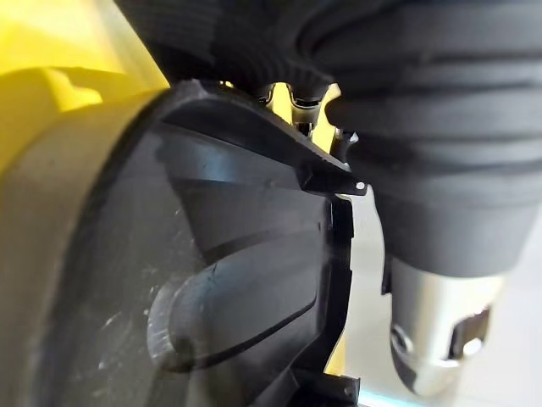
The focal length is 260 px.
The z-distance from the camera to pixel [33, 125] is 7 cm.
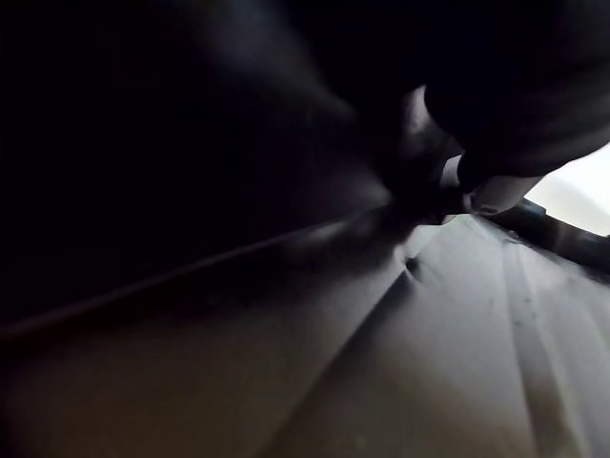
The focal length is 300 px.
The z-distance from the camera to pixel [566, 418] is 10 cm.
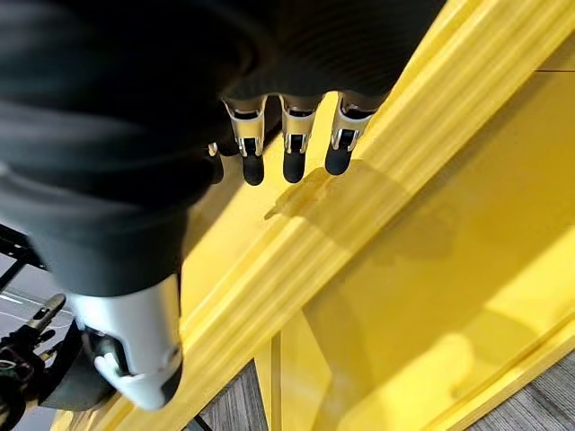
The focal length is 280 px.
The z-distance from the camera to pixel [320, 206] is 16 cm.
